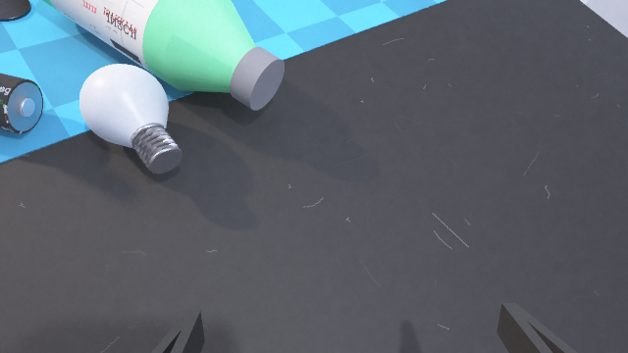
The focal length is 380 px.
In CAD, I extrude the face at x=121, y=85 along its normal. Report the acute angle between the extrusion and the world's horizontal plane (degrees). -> ~73 degrees.
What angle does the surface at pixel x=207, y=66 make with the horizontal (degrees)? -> ~70 degrees.
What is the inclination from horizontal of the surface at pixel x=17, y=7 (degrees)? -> ~0 degrees.
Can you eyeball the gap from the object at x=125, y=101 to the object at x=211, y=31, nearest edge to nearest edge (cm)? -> ~0.5cm.
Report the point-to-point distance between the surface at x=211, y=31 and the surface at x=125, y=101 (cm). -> ~5.2cm.
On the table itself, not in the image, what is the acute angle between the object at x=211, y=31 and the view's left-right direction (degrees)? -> ~33 degrees.
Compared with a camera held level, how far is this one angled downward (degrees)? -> ~55 degrees.
